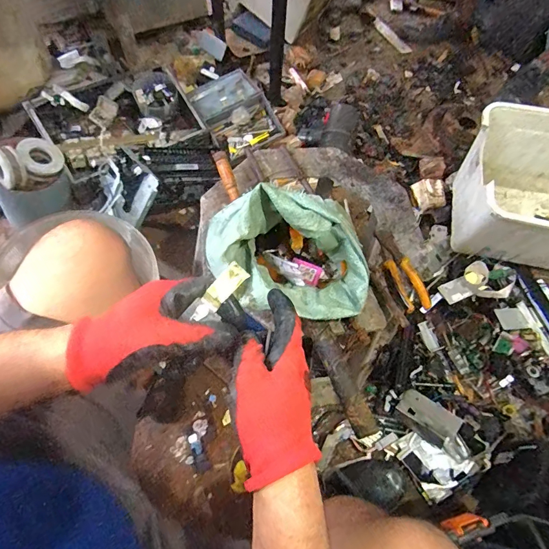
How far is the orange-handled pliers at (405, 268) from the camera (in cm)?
62.8
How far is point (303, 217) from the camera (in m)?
0.46
